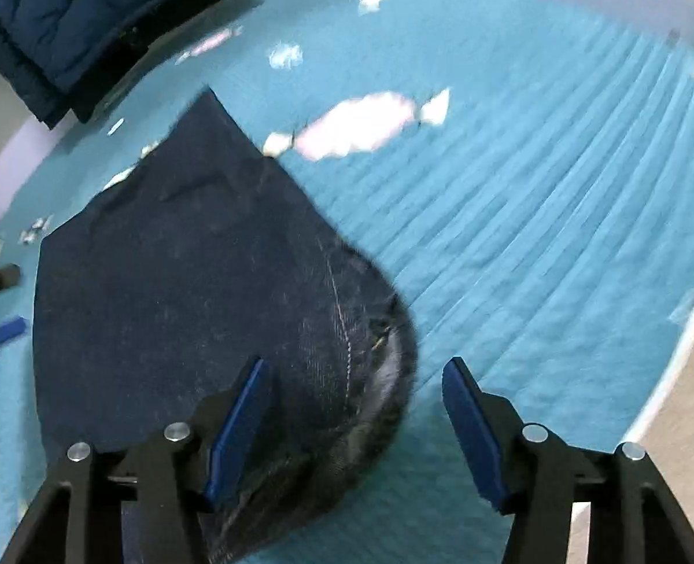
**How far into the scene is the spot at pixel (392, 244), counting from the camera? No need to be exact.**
Estimated at 20cm.

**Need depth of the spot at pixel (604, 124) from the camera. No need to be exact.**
I'd say 18cm.

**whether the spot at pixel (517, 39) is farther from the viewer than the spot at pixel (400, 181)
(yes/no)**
yes

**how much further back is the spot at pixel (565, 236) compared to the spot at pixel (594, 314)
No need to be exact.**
Roughly 2cm farther from the camera.

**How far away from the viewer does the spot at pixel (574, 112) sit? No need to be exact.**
The spot at pixel (574, 112) sits about 19cm away.

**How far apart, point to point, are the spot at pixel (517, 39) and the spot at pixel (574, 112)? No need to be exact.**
Somewhere around 13cm.

